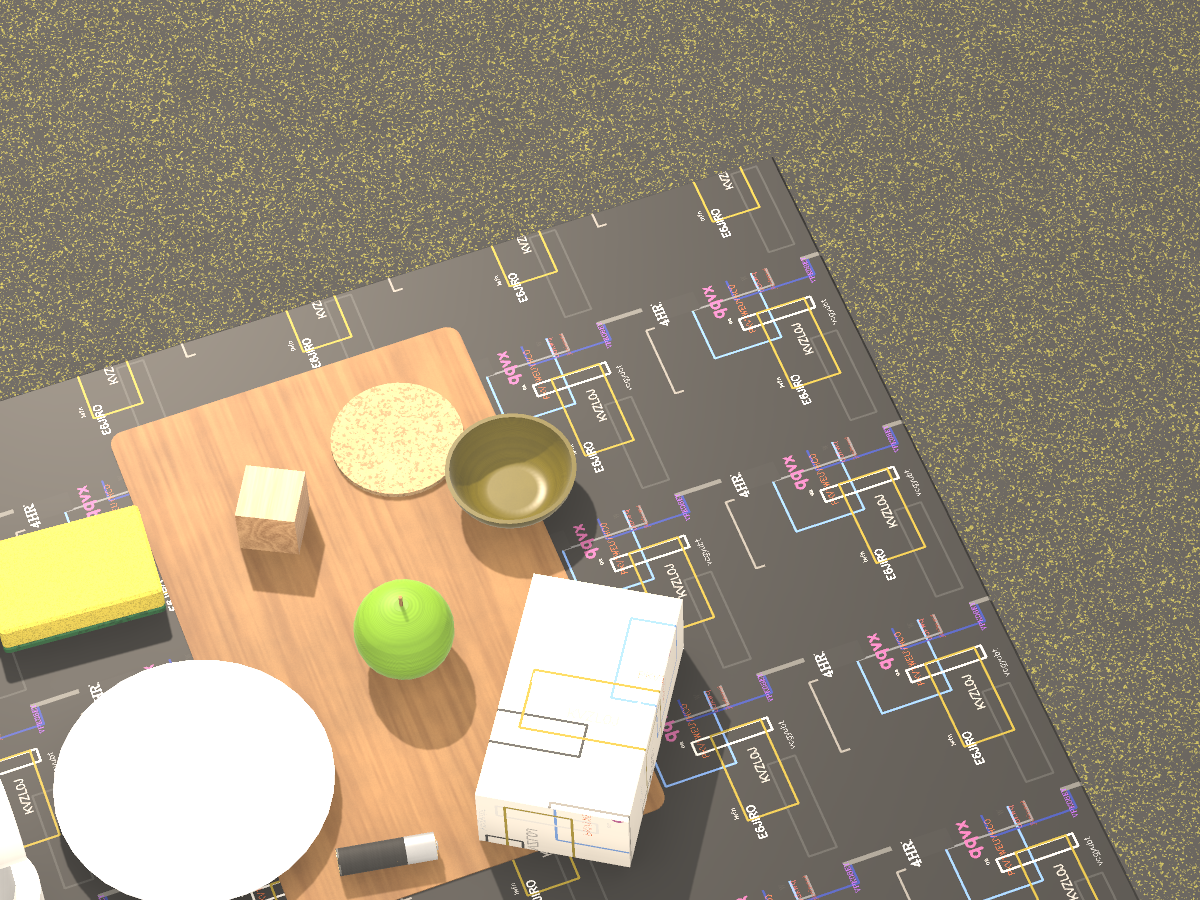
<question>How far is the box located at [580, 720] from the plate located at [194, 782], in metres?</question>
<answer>approx. 0.26 metres</answer>
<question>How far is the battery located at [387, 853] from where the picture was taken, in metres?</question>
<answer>approx. 3.12 metres</answer>
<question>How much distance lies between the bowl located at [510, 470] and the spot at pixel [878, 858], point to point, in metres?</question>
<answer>approx. 0.39 metres</answer>
